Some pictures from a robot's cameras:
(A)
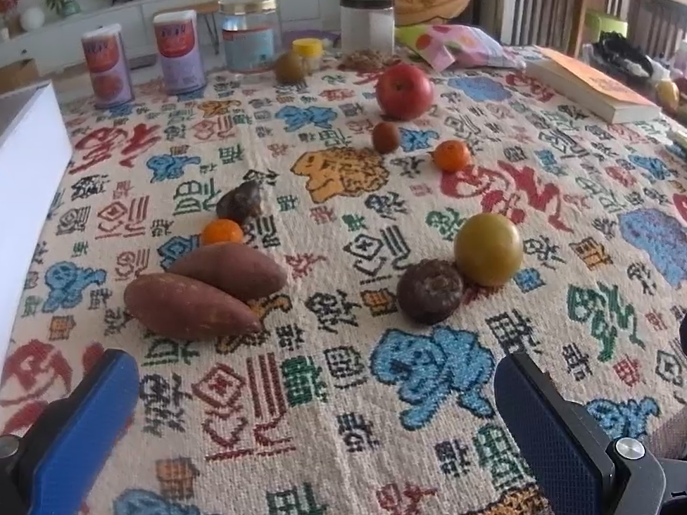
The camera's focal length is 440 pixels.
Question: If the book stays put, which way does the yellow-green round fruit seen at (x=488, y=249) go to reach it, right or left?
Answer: Right

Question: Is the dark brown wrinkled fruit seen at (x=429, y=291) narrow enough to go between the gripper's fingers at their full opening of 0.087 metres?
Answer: Yes

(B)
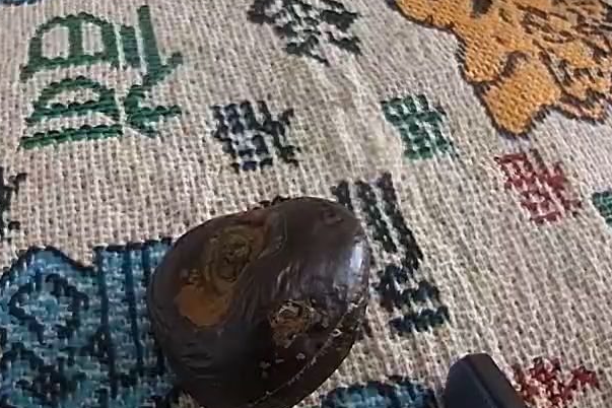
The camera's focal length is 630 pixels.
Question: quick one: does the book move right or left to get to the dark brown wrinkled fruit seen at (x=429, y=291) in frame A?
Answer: Left

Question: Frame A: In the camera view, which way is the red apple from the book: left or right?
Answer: Left

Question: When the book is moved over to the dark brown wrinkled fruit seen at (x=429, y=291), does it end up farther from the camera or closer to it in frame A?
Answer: Closer

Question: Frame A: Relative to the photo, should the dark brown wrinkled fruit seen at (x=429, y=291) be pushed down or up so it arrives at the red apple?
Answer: Up

